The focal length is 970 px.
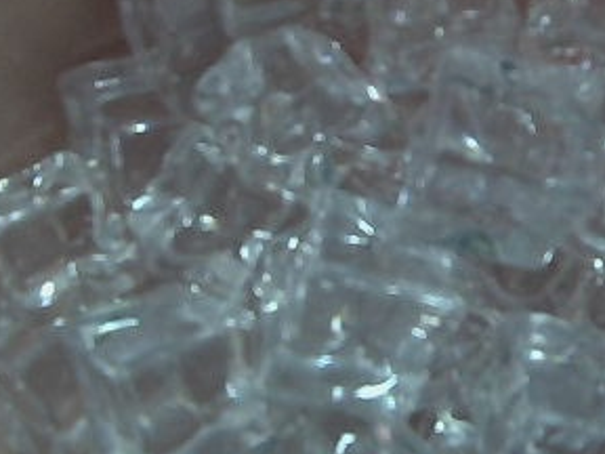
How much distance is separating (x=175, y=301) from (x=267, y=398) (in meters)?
0.019

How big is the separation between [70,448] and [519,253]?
7.0 centimetres

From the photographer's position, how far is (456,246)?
136mm

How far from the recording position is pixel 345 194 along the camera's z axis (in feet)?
0.453

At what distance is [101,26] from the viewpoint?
0.142 m

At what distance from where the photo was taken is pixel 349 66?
13.8cm

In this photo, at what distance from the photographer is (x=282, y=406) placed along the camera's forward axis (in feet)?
0.454

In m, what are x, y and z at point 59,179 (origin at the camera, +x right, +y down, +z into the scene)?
(-0.034, -0.007, 0.144)

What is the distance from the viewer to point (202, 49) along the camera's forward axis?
14.1cm

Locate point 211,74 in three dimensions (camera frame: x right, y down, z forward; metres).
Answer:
(-0.013, -0.022, 0.140)

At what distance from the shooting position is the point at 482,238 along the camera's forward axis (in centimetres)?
13.6

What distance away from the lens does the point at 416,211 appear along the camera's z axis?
0.136 metres

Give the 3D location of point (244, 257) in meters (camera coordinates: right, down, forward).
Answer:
(-0.008, 0.004, 0.141)

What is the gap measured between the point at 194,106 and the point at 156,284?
26mm

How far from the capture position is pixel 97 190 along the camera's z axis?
0.145 metres
